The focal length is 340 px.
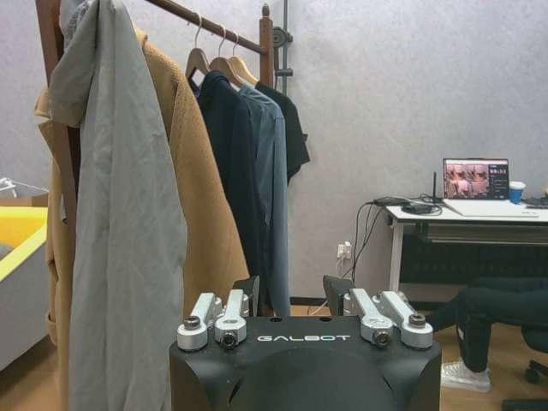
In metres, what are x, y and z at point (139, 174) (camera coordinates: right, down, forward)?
(-0.159, -0.041, 0.395)

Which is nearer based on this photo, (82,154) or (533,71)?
(82,154)

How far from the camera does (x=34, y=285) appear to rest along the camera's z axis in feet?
4.828

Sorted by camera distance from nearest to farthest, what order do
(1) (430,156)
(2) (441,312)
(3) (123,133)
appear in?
(3) (123,133) → (2) (441,312) → (1) (430,156)

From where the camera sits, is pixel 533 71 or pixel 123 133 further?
pixel 533 71

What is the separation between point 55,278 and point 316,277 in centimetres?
166.1

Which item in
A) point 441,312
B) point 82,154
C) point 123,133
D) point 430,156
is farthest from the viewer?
point 430,156

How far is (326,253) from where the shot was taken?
2.170m

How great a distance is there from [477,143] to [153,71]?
2.003 metres

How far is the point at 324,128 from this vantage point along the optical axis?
6.614ft

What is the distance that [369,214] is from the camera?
2.086 meters

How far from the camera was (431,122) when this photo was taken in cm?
195.7

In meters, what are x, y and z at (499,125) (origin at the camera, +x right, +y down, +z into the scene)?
(1.294, -0.485, 1.929)

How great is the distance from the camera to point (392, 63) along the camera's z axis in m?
1.911

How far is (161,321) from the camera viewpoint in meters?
0.411

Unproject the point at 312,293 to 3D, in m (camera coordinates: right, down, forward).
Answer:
(0.242, 0.557, 2.235)

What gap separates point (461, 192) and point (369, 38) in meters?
0.999

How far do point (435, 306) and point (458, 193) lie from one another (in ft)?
2.469

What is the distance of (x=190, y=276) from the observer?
51.7 cm

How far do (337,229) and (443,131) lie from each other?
0.851 m

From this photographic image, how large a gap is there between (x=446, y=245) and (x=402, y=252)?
0.242 m

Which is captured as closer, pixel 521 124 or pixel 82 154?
pixel 82 154

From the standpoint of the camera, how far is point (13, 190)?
224.3 centimetres
